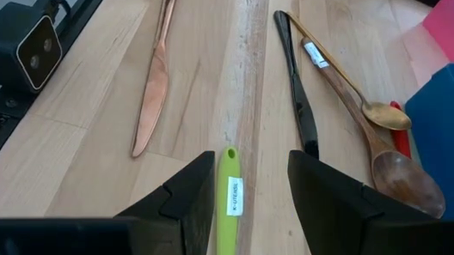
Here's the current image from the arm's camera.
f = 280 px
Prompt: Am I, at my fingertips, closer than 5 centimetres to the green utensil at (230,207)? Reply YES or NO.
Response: NO

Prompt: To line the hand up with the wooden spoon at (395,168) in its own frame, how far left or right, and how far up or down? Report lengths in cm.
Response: right by 15.2 centimetres; down by 8.6 centimetres

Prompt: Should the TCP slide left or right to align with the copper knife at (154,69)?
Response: left

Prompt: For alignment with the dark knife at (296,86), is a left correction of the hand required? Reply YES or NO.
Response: NO

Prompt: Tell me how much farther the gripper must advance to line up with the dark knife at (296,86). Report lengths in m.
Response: ~0.201 metres

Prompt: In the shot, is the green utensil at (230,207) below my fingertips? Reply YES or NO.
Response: YES

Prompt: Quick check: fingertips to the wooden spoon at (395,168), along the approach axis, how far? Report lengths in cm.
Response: ~13.2 centimetres

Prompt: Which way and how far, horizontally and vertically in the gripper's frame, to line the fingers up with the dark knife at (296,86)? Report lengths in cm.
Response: right by 6.8 centimetres; down by 2.3 centimetres

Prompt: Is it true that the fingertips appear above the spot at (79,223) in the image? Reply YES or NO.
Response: YES

